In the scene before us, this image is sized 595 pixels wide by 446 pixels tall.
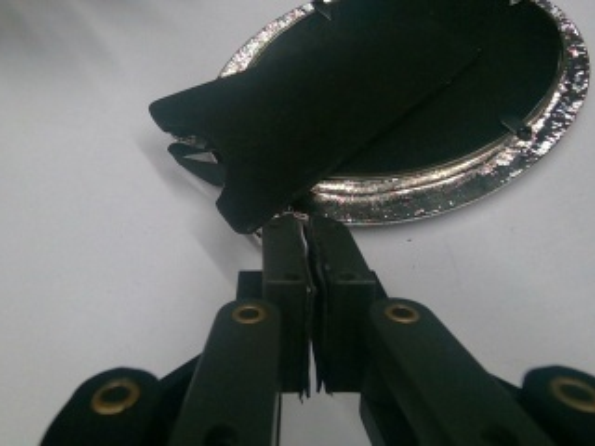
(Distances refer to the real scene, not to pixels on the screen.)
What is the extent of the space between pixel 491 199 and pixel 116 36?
0.605ft

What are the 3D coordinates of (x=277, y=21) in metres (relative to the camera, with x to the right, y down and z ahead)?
(-0.009, -0.093, 0.185)

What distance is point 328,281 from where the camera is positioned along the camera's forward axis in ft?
0.245

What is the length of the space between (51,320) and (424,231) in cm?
12.6

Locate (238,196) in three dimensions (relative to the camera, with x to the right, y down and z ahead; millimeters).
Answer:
(-17, -8, 118)

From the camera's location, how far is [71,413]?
48 millimetres

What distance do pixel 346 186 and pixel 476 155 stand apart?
0.049 metres

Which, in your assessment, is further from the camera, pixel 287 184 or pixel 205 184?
pixel 205 184

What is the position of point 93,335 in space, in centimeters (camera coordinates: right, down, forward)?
(-6.3, 3.5, 12.0)

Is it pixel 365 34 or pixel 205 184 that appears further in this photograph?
pixel 365 34

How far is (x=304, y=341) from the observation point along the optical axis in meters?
0.075

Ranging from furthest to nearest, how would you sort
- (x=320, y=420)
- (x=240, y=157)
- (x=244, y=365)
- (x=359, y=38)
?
1. (x=359, y=38)
2. (x=240, y=157)
3. (x=320, y=420)
4. (x=244, y=365)

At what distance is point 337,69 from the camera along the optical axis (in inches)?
6.30

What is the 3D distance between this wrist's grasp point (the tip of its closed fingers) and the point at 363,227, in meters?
0.037

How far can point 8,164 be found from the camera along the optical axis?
15.2cm

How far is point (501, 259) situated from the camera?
0.138 metres

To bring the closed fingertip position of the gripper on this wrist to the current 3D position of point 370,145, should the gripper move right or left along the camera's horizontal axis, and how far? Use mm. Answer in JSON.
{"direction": "right", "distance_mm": 26}

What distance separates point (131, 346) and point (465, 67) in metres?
0.161

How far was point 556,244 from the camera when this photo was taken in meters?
0.141

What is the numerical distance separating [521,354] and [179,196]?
0.121m

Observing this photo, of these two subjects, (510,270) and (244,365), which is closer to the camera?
(244,365)

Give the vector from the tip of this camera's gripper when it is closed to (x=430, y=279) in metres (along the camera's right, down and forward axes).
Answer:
(0.042, 0.012, 0.021)

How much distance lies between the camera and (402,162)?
0.476 feet

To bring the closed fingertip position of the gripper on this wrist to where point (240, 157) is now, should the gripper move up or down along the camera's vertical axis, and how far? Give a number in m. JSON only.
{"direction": "up", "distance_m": 0.028}

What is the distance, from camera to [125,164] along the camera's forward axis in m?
0.153

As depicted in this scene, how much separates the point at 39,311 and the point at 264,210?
0.080m

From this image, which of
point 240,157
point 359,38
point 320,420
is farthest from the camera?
point 359,38
